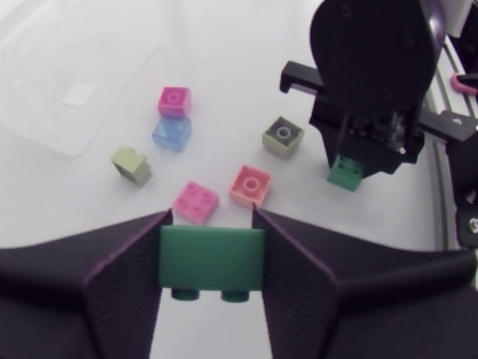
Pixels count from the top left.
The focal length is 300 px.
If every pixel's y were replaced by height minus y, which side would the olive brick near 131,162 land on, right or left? left
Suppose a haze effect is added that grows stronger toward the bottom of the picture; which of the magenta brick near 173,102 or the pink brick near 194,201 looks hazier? the pink brick
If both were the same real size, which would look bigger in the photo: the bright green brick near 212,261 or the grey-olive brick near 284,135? the bright green brick
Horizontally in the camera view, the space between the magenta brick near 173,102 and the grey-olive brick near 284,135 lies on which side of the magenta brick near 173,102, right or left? right
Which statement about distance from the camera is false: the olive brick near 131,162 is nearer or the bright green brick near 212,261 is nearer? the olive brick is nearer
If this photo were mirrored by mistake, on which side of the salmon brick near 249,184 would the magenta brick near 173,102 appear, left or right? right
